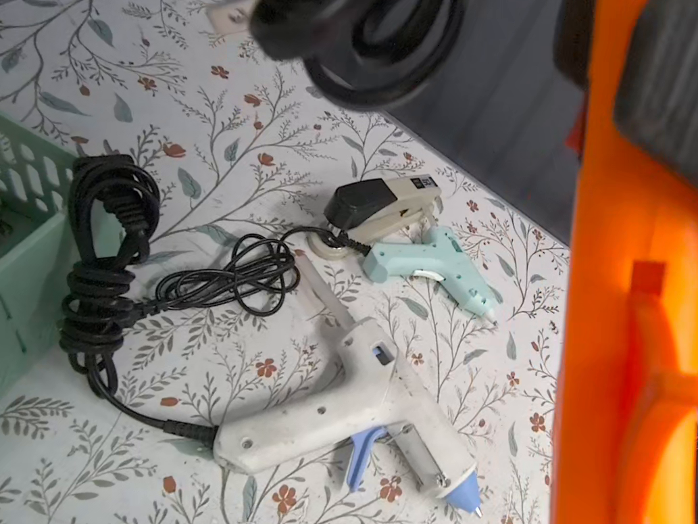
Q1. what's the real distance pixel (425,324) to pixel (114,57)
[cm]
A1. approximately 35.0 cm

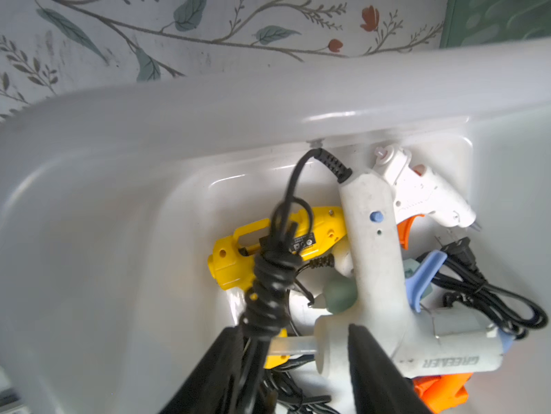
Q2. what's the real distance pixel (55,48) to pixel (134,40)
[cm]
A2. approximately 4.7 cm

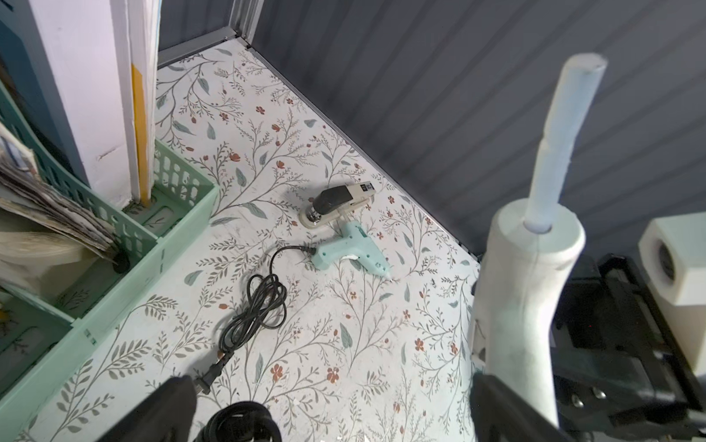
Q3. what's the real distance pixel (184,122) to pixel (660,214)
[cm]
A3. approximately 78.8 cm

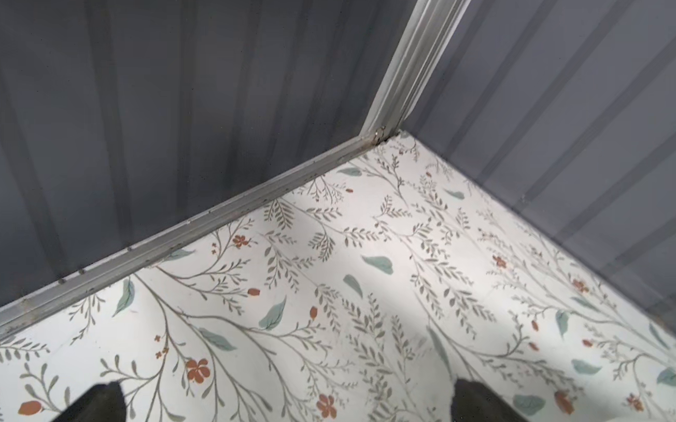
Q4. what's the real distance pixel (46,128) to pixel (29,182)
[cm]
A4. approximately 3.7 cm

